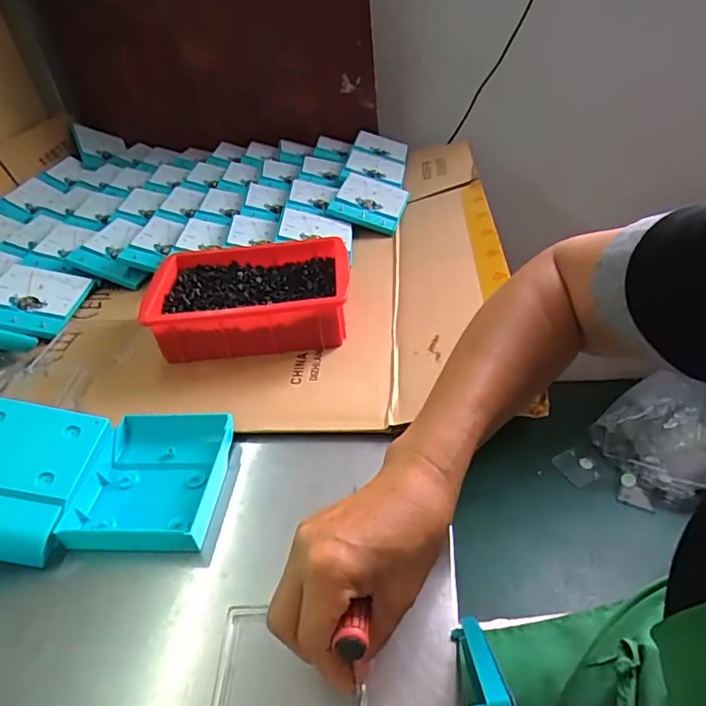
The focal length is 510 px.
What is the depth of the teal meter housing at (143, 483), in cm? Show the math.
Edge pixels: (57, 538), (231, 416)
Actual size ~ 16.7 cm
Size in pixels = sqrt((231 - 57)**2 + (538 - 416)**2) = 213 px
Depth = focal length * actual size / size in pixels = 510 * 16.7 / 213 = 40.0 cm
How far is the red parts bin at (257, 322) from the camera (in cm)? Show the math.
Edge pixels: (138, 311), (348, 291)
Actual size ~ 22.3 cm
Size in pixels = sqrt((348 - 138)**2 + (311 - 291)**2) = 211 px
Depth = focal length * actual size / size in pixels = 510 * 22.3 / 211 = 53.9 cm
